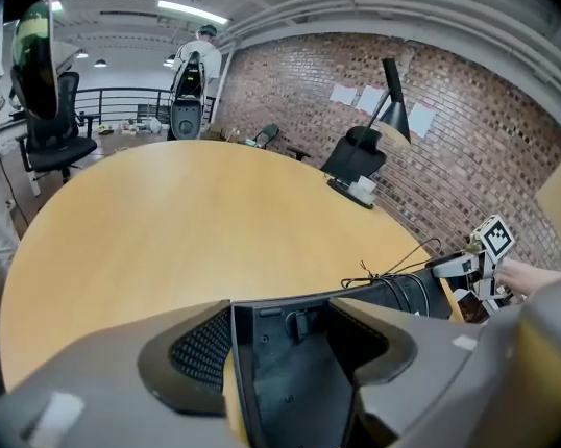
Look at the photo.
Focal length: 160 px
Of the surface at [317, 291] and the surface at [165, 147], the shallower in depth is the surface at [317, 291].
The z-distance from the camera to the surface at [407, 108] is 1.05 metres.
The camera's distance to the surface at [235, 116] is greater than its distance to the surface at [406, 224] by 1.79 metres.
